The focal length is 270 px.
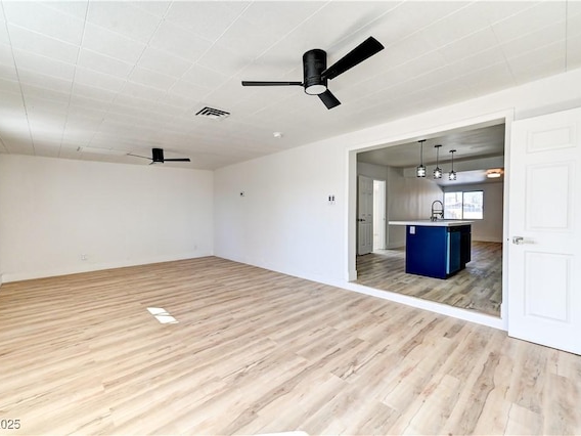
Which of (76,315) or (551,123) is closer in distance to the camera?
(551,123)

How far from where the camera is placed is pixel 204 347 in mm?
2641

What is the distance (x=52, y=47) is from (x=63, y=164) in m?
5.08

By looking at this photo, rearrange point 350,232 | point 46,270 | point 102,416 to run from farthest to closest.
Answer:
point 46,270, point 350,232, point 102,416

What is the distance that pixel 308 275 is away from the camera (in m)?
5.28

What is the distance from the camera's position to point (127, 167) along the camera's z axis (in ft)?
22.3

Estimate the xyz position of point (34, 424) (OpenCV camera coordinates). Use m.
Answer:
(-1.58, 1.27, 1.68)

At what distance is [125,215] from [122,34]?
5.83 metres

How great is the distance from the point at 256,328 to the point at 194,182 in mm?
5870

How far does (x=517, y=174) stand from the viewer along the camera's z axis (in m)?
2.76

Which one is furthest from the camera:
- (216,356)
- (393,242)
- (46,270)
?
(393,242)

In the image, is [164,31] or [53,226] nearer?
[164,31]

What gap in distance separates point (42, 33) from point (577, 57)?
418 centimetres

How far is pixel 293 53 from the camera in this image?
2201mm

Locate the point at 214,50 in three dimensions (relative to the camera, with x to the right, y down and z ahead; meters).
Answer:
(-0.60, -1.32, 2.16)

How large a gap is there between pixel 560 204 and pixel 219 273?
5.35 meters

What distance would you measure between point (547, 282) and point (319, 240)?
123 inches

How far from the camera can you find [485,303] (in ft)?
12.0

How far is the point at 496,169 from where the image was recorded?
25.8 feet

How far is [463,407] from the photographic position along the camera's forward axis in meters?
1.81

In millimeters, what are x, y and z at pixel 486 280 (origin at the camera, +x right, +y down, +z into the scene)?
(3470, 1116, 4874)

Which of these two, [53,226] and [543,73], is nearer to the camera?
[543,73]

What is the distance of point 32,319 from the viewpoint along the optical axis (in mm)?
3360
